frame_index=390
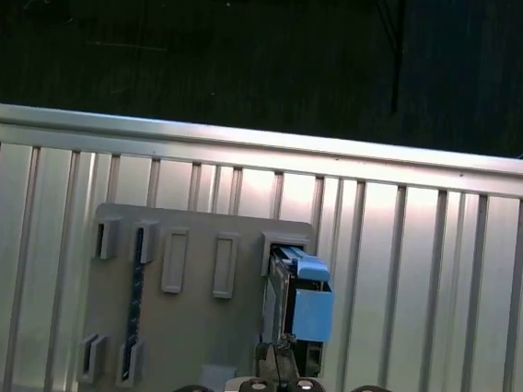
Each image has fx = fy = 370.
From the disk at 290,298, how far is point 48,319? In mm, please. About 267 mm.
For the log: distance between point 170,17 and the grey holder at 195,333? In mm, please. About 1118 mm.
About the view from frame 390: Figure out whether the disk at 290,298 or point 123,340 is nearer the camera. The disk at 290,298.
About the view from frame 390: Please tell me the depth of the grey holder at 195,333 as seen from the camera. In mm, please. About 332 mm.
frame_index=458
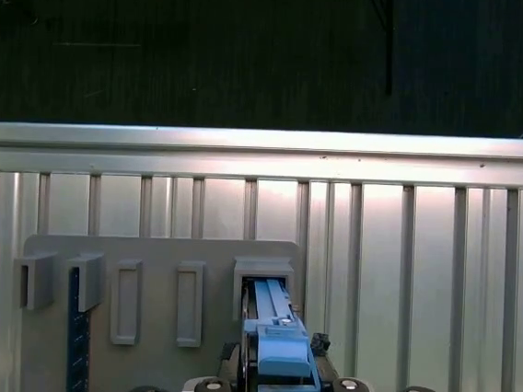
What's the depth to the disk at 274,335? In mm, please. About 139 mm.
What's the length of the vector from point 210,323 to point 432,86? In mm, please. About 1100 mm.
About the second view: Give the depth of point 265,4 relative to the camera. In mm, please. About 1098 mm.
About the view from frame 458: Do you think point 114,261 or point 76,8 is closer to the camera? Point 114,261.
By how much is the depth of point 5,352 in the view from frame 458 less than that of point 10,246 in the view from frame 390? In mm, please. 73 mm.
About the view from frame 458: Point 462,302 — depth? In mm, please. About 277 mm.
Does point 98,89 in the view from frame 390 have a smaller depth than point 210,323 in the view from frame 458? No.
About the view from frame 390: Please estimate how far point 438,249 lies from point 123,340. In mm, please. About 302 mm.
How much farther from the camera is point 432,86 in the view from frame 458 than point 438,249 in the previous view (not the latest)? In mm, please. 761 mm.
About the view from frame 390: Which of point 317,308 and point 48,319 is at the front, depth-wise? Point 317,308.
